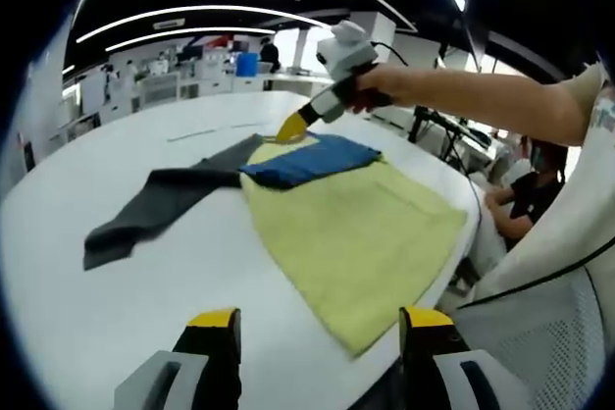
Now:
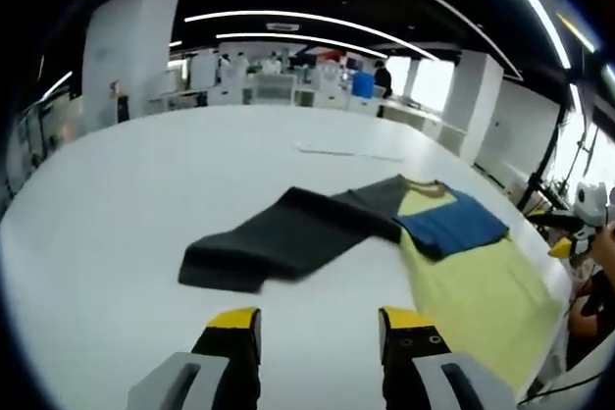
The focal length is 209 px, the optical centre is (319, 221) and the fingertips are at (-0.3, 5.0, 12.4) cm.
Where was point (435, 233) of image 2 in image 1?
[279, 172]
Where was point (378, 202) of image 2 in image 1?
[227, 161]
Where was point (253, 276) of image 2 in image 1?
[124, 244]
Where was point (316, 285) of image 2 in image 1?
[170, 237]
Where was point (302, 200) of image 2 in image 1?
[160, 177]
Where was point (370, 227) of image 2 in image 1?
[217, 181]
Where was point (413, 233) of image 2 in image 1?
[256, 176]
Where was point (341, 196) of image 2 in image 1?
[196, 165]
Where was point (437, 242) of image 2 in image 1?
[282, 178]
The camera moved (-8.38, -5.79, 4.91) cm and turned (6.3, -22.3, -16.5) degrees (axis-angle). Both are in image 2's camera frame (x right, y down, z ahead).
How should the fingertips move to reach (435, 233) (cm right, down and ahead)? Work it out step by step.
Same point in image 1: (279, 172)
Lens distortion: too large to triangulate
Estimated depth ≈ 27.8 cm
Right of the camera ≈ 17.3 cm
Down from the camera ≈ 1.8 cm
From the fingertips = (right, down, depth) − fingertips = (17.3, 1.8, 27.8) − (-0.3, 5.0, 12.4) = (17.6, -3.2, 15.4) cm
Between the fingers? no
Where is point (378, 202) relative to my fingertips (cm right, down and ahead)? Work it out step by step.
Same point in image 1: (227, 161)
Lens distortion: too large to triangulate
Estimated depth ≈ 32.0 cm
Right of the camera ≈ 9.3 cm
Down from the camera ≈ -3.1 cm
From the fingertips = (right, down, depth) − fingertips = (9.3, -3.1, 32.0) − (-0.3, 5.0, 12.4) = (9.6, -8.1, 19.6) cm
Between the fingers? no
